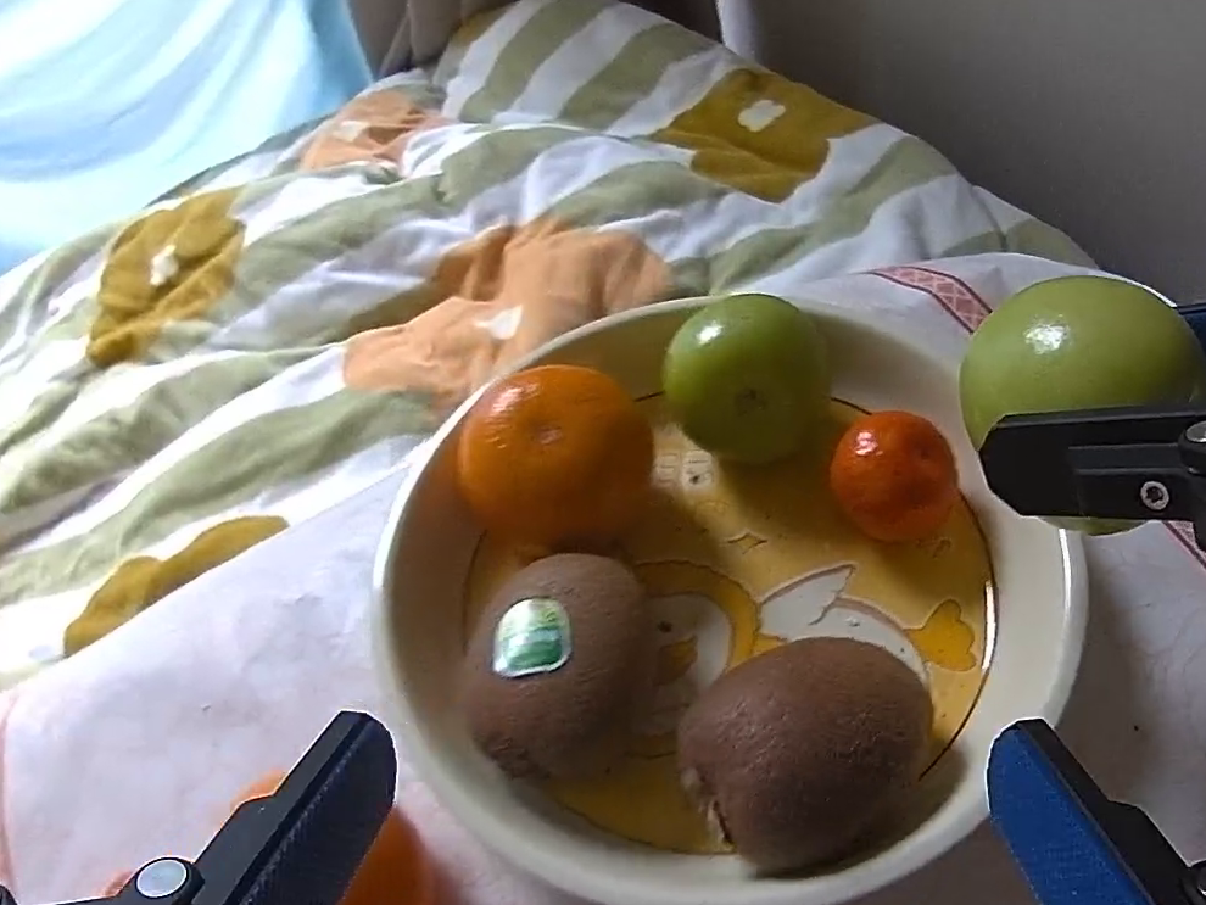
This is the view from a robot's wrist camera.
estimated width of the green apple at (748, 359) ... 2.0 inches
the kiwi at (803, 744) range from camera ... 6.0 inches
